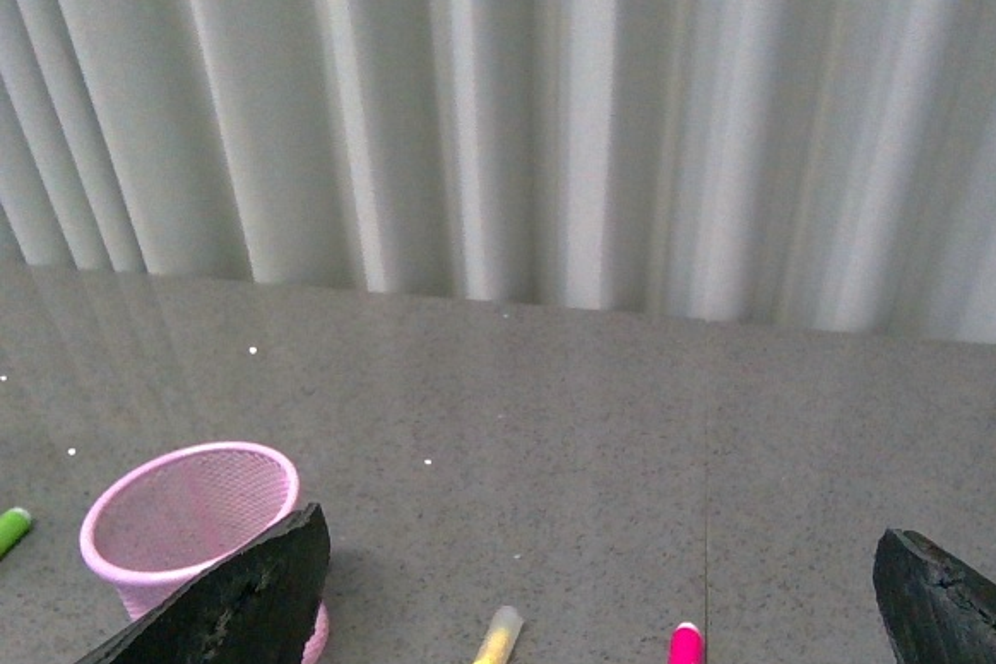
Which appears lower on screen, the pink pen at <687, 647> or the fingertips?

The pink pen at <687, 647>.

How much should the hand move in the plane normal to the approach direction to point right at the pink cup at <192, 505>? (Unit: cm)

Left 18.6 cm, down 15.0 cm.

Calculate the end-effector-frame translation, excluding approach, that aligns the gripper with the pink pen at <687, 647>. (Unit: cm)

Right 6.1 cm, down 21.1 cm.

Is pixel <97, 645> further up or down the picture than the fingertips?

Down.

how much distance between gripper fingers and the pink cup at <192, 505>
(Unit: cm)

30.4 cm.

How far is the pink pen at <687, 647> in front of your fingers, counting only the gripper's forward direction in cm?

15.3 cm.

